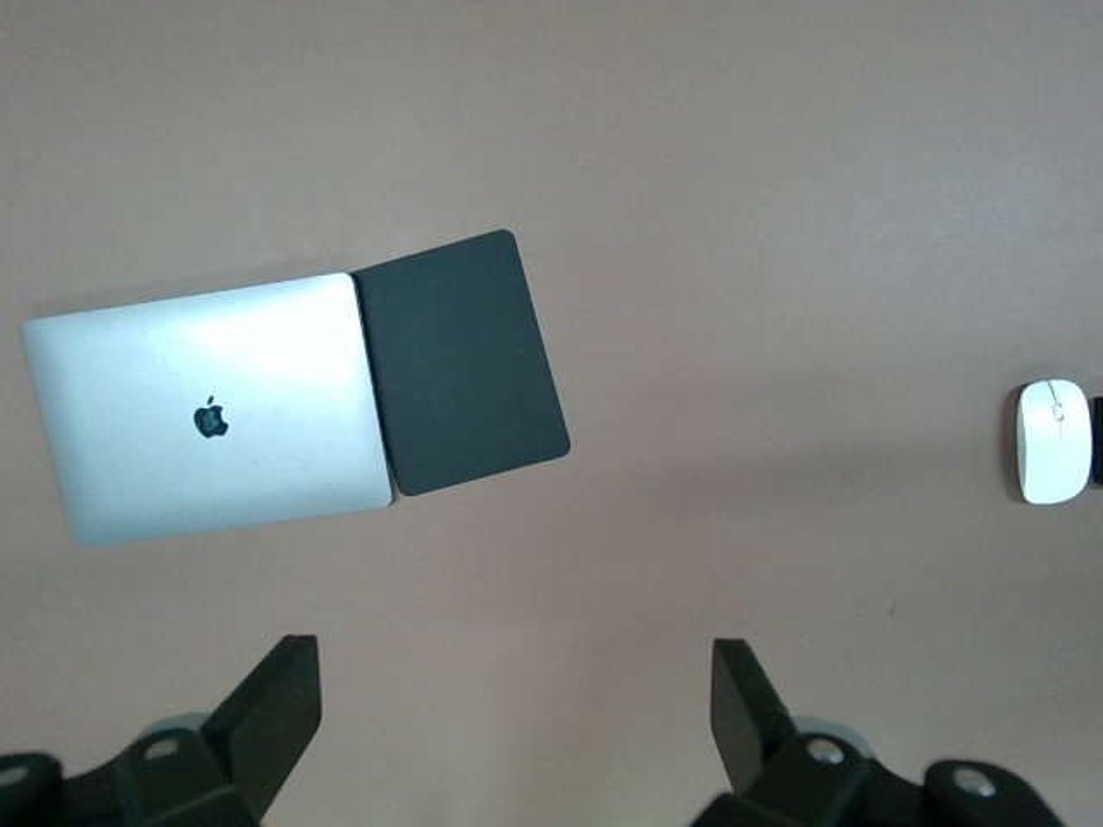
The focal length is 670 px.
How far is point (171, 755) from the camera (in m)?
0.103
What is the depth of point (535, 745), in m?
0.643
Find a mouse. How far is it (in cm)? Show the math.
Position in the image: (1052, 443)
Edges: (1053, 379), (1053, 503)
Size in pixels = 503 − 379 = 124 px
True size ≈ 11.2 cm
Depth = focal length × true size ÷ size in pixels = 670 × 11.2 ÷ 124 = 60.5 cm
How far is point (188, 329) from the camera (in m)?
0.581
